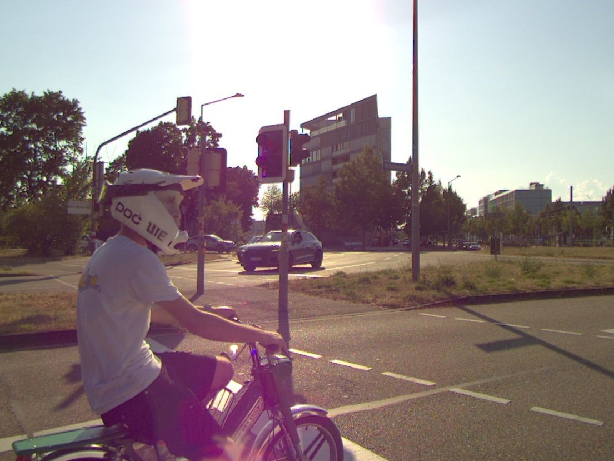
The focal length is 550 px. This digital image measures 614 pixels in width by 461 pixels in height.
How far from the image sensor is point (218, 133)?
67.7 meters

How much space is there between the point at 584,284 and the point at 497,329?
6.83 metres

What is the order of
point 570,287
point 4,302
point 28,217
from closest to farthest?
point 4,302, point 570,287, point 28,217

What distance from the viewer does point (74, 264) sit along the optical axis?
6.80 ft

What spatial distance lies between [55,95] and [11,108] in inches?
308

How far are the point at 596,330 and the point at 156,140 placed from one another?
6348 centimetres

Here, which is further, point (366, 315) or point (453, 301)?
point (453, 301)

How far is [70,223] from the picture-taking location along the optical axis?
102 feet

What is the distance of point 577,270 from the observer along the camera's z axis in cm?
1696

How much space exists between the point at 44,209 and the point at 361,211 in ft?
149

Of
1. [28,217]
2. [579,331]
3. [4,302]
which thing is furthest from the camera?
[28,217]

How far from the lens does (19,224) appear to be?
30.0 metres

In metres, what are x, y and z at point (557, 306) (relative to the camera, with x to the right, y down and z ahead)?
(4.60, 1.35, 10.66)

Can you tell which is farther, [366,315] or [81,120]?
[81,120]

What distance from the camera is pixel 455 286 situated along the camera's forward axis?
475 inches

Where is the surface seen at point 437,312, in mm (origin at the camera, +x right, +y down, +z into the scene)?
(2200, 1338, 9620)

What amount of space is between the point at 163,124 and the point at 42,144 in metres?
15.1

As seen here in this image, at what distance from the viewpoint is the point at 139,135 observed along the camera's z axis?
2634 inches

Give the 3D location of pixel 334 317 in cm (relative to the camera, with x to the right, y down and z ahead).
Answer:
(41, 132, 877)

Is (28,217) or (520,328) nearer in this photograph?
(520,328)

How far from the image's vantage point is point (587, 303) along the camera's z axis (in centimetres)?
1110

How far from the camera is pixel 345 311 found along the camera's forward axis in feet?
31.3

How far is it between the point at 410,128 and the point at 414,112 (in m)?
0.43
